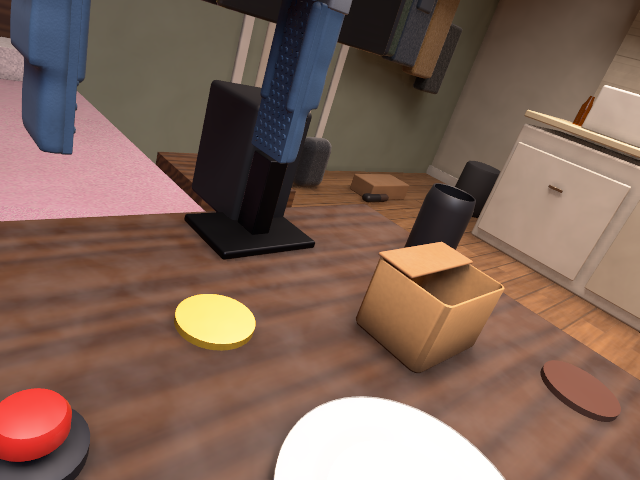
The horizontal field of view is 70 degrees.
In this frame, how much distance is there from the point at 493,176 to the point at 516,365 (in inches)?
134.00

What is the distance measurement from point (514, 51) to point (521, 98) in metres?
0.430

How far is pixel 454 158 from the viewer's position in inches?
181.73

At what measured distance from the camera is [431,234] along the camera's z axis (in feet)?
2.268

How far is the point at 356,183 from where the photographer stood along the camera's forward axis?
3468 mm

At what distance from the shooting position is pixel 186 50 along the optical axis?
255.5 centimetres

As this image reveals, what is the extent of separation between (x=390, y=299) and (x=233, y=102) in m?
0.348

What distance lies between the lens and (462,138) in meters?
4.535

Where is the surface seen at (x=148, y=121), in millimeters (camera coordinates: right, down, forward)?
(-984, -680, 2618)

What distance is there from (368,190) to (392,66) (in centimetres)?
110.0

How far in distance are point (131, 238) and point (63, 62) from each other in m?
0.440

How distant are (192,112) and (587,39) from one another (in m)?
3.188

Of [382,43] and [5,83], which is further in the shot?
[5,83]

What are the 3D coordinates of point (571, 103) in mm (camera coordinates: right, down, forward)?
(2099, -1139, 3808)

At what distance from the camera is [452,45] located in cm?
372.5

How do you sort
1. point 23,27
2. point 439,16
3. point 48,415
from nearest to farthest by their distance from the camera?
point 23,27 < point 48,415 < point 439,16

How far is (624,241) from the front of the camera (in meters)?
2.684

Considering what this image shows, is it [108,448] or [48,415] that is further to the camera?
[108,448]

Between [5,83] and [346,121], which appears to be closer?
[5,83]

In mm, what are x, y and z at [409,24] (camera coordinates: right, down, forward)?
(644, -1551, 3284)

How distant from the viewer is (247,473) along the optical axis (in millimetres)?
326

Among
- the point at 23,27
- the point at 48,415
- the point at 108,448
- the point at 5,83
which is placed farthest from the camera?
the point at 5,83

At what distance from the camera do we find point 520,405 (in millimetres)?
491
